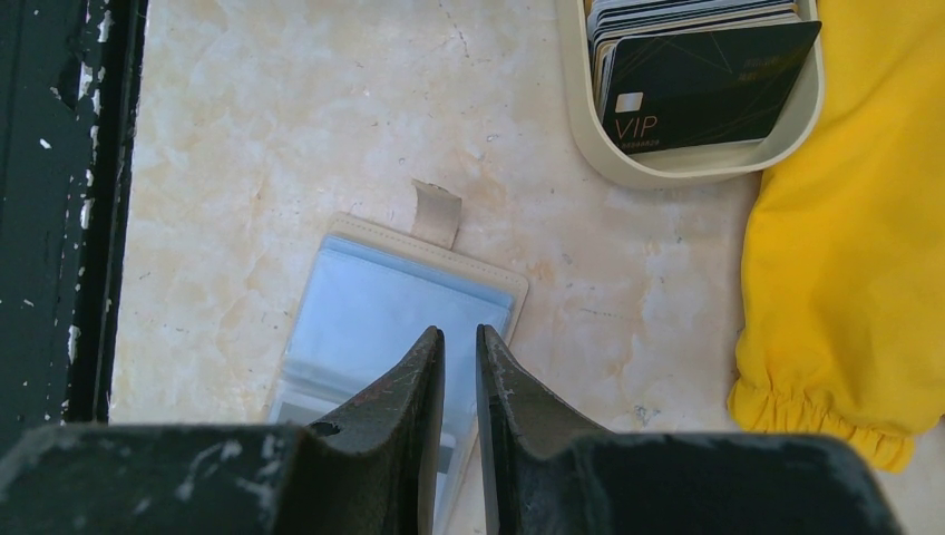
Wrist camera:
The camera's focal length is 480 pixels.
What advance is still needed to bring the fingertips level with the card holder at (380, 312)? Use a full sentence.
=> The gripper's remaining advance to be level with the card holder at (380, 312) is 54 mm.
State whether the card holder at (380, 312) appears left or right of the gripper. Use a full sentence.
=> The card holder at (380, 312) is positioned to the gripper's left.
